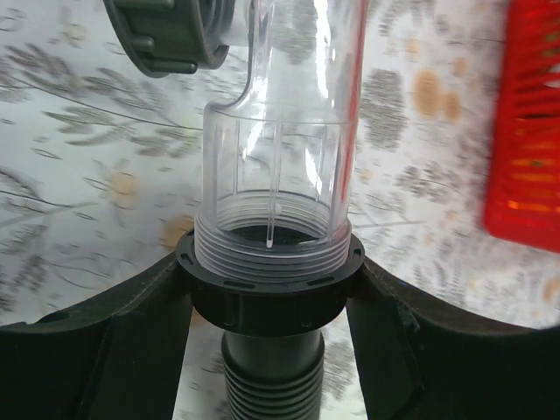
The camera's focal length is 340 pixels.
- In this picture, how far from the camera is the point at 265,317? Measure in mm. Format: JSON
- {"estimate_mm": 107}
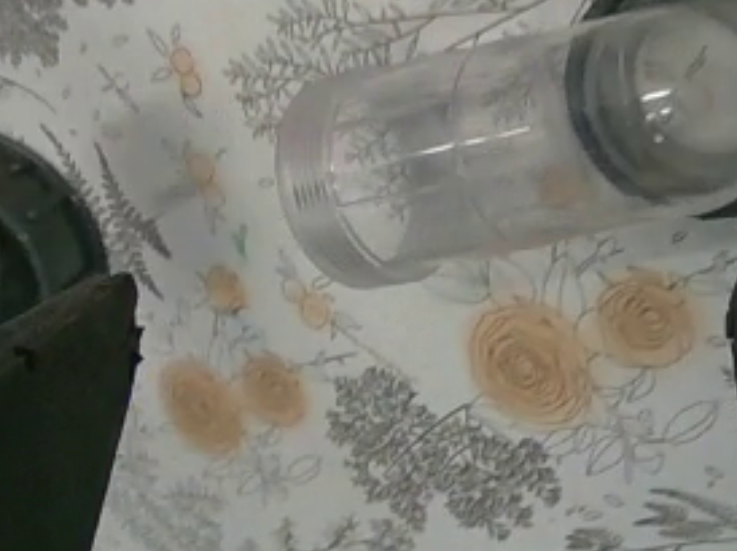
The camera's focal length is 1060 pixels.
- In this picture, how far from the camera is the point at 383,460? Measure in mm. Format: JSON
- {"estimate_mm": 361}
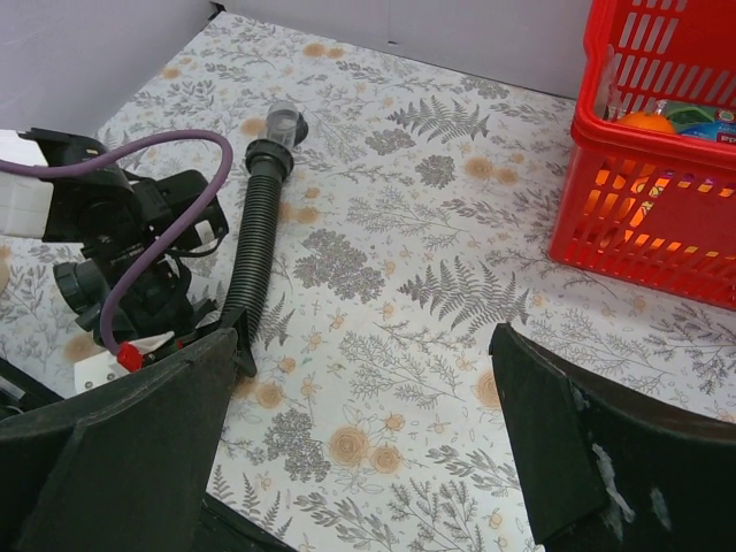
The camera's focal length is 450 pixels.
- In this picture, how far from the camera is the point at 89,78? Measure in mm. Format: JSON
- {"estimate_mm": 750}
